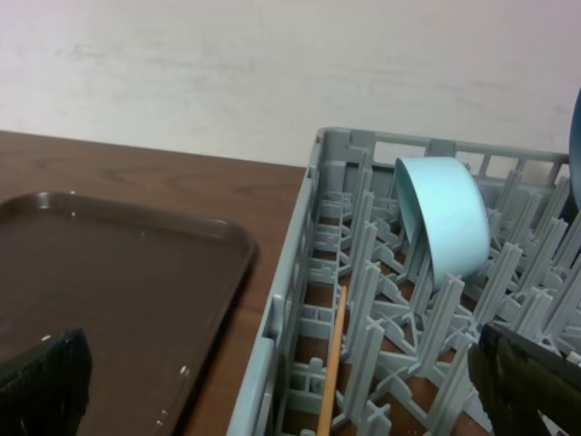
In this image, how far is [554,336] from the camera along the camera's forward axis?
33.2 cm

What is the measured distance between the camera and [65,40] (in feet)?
1.901

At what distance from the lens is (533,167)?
1.618ft

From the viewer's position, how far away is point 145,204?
0.493m

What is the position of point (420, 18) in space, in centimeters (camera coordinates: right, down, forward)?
(17.0, -26.1, 51.8)

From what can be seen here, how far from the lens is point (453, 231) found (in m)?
0.300

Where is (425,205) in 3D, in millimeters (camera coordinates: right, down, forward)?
(102, -10, 300)

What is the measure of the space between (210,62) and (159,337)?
41.6 cm

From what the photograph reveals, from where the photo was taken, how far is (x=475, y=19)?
0.512 m

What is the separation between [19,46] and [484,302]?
726mm

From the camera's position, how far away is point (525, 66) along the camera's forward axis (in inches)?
20.85

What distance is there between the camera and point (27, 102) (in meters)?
0.634

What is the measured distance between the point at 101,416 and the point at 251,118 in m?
0.456

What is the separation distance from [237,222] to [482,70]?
387mm

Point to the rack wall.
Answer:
(297, 302)

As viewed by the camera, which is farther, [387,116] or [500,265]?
[387,116]

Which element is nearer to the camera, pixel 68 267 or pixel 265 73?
pixel 68 267

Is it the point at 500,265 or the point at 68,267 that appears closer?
the point at 500,265
